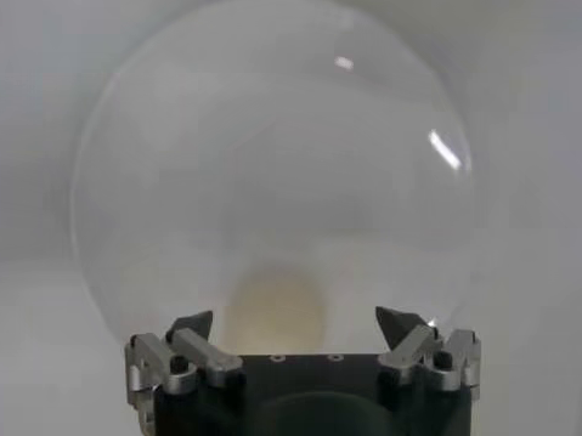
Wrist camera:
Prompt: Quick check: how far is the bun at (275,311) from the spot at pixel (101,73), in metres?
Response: 0.218

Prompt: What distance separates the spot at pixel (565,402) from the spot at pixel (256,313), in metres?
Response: 0.351

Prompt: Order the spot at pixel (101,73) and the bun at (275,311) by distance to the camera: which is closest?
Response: spot at pixel (101,73)

